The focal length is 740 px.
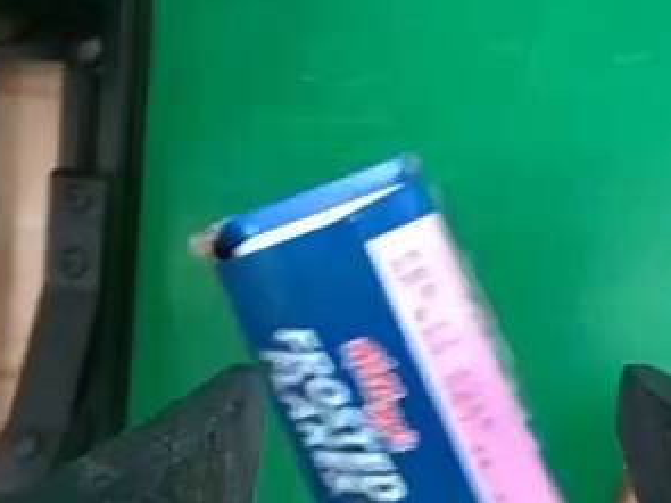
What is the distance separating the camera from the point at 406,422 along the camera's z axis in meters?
0.139

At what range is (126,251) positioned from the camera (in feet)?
0.789

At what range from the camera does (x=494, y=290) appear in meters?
0.240

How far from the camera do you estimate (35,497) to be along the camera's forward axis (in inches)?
2.66

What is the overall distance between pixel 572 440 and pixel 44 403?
0.551ft

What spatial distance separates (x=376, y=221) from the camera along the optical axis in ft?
0.447

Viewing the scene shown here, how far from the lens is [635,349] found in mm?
238

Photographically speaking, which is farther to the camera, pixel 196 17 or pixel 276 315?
pixel 196 17

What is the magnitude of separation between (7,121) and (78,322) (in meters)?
0.074

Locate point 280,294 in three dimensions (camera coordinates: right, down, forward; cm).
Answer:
(-1.0, 0.8, 13.9)

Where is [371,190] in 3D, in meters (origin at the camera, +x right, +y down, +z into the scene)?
(0.007, -0.011, 0.137)

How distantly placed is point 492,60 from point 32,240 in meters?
0.162

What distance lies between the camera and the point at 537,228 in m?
0.237

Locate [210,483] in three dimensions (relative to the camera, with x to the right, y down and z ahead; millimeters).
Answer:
(-14, 26, 83)

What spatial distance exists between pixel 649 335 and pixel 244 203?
141mm

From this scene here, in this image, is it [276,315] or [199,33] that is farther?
[199,33]

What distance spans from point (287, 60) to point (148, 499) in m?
0.190

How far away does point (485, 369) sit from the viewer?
140 millimetres

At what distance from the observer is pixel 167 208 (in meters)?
0.247

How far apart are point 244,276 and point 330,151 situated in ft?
0.351
